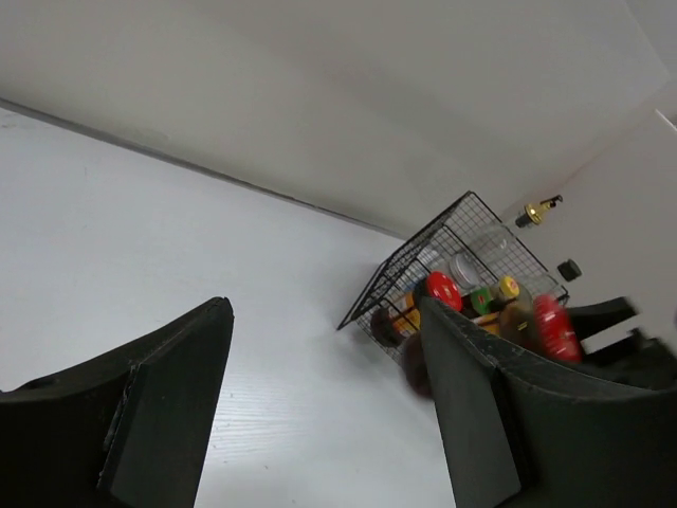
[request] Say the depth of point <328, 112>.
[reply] 66.1 cm
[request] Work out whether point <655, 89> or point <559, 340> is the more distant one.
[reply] Point <655, 89>
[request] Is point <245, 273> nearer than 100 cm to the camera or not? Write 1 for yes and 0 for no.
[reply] 1
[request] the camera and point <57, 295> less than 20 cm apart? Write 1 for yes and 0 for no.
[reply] 0
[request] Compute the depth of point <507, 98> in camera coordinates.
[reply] 71.5 cm
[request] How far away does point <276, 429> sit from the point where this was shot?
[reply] 50.4 cm
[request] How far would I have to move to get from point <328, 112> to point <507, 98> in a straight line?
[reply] 31.7 cm
